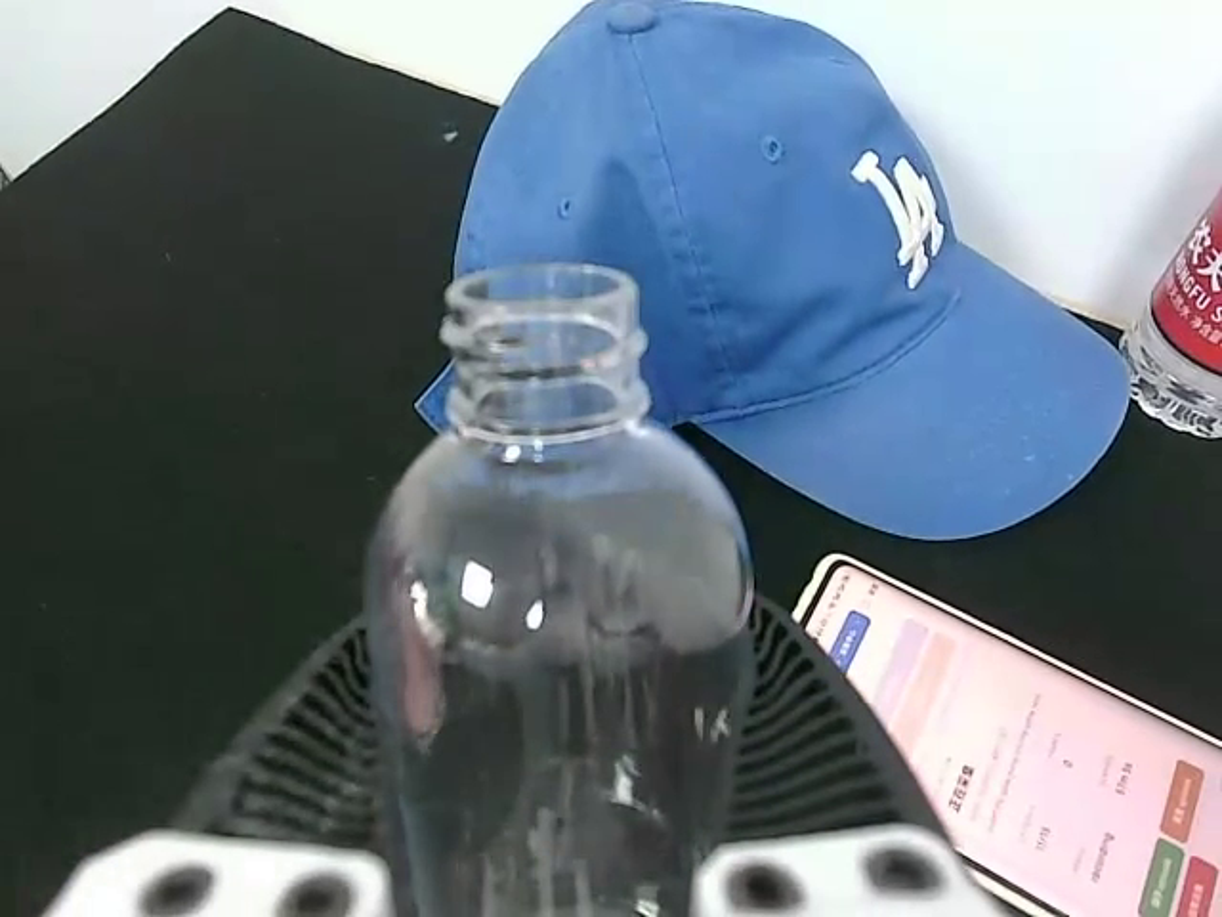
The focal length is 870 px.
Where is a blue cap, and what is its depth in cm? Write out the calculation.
Position in the image: (764, 287)
Opposite edges: (522, 72), (1088, 469)
Span in the image = sqrt((1088 - 522)^2 + (469 - 72)^2) = 691 px
Physical span: about 22.3 cm
Depth = focal length * physical span / span in the image = 870 * 22.3 / 691 = 28.1 cm
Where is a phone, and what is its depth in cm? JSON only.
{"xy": [1032, 746], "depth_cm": 26.0}
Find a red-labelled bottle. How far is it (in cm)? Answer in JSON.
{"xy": [1184, 325], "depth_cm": 28.8}
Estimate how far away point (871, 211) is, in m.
0.271
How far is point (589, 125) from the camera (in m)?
0.255
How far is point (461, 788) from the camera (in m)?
0.097
